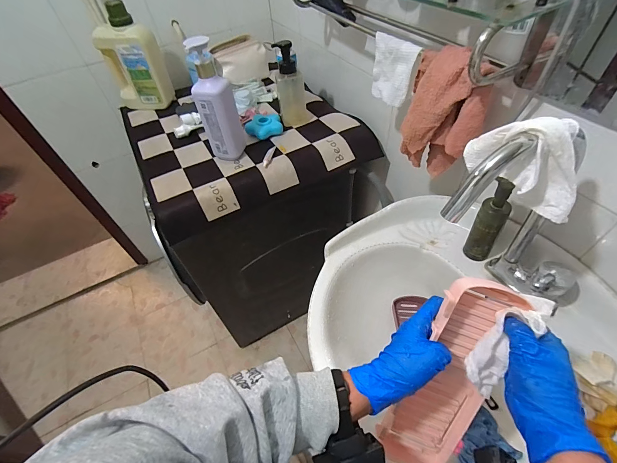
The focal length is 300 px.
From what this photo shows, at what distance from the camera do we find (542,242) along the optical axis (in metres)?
0.531

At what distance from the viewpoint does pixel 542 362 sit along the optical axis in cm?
28.6

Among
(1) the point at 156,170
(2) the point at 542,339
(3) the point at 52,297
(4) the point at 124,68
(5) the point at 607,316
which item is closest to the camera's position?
(2) the point at 542,339

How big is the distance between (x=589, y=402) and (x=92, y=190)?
154.7 cm

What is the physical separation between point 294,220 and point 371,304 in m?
0.358

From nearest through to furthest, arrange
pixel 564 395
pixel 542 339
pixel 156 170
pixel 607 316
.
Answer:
pixel 564 395 < pixel 542 339 < pixel 607 316 < pixel 156 170

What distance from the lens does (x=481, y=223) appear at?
53.5 cm

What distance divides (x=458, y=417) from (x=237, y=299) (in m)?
0.749

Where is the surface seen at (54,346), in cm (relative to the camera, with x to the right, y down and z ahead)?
(-108.8, 49.1, 128.6)

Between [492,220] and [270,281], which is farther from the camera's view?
[270,281]

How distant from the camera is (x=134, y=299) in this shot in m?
1.445

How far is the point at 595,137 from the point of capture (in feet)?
1.382

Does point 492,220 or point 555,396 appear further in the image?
point 492,220

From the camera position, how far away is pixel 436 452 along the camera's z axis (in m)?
0.391

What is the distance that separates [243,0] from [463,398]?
1252 mm

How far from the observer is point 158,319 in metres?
1.392

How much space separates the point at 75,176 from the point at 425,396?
1347 mm

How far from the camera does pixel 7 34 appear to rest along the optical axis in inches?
31.29

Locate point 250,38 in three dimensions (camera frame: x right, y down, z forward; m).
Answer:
(-0.192, -0.644, 1.002)

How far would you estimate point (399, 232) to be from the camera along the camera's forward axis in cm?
67.0

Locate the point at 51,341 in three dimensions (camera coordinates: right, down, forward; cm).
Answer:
(-110.8, 47.6, 129.6)

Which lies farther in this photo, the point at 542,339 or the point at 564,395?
the point at 542,339

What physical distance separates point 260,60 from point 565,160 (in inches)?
37.27
